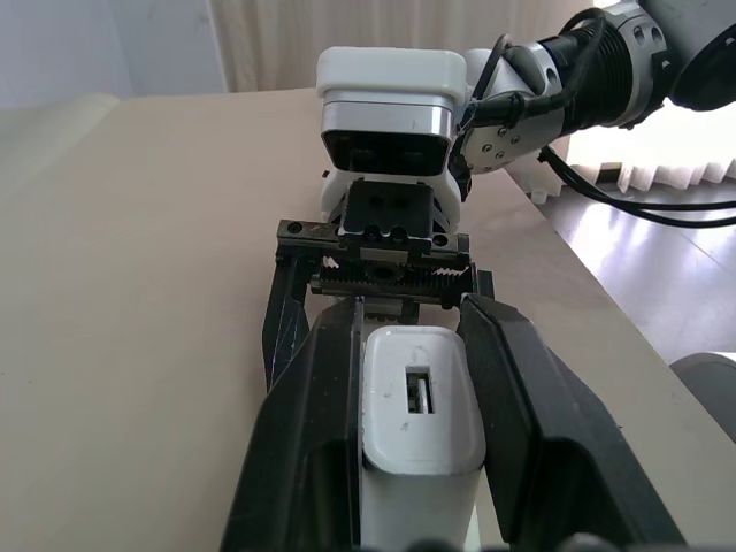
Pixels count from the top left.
Query: depth from camera for point (698, 415)
Give it in centimeters. A rough figure will do.
Result: 19 cm
Query: I'd like to know the distance between point (382, 485) and point (698, 415). Give it in centimeters. A rough figure will do.
Result: 18 cm
Query: Could you estimate how far point (420, 337) is from the camera? Give it in centimeters. A rough figure will do.
Result: 9 cm
Query: Give me the direct distance from point (485, 323) to point (515, 83). Give it in centimeters. A rough figure will do.
Result: 22 cm
Query: Camera distance of point (382, 485)? Give it in centimeters. A rough figure will do.
Result: 7 cm
Query: Compute the depth of point (258, 428) in camera coordinates. Give it in centimeters. A rough figure will do.
Result: 6 cm
